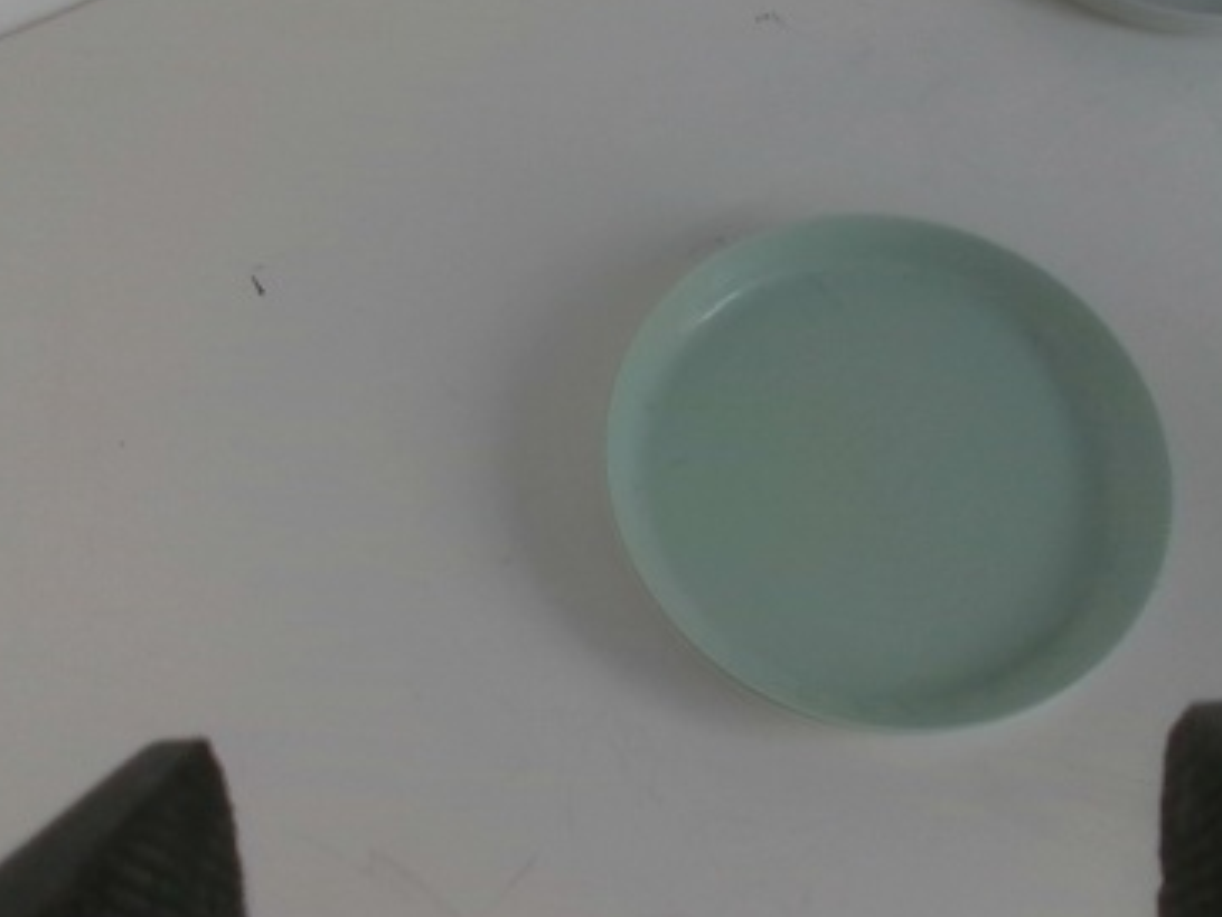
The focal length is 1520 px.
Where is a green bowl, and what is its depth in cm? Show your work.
Location: (887, 451)
Edge pixels: (609, 471), (1166, 471)
Apparent size = 1166 − 609 = 557 px
True size ≈ 18.6 cm
Distance from the camera = focal length × true size ÷ apparent size = 1520 × 18.6 ÷ 557 = 50.8 cm
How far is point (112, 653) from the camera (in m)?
0.475
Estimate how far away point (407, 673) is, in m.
0.478
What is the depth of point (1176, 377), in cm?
55.6
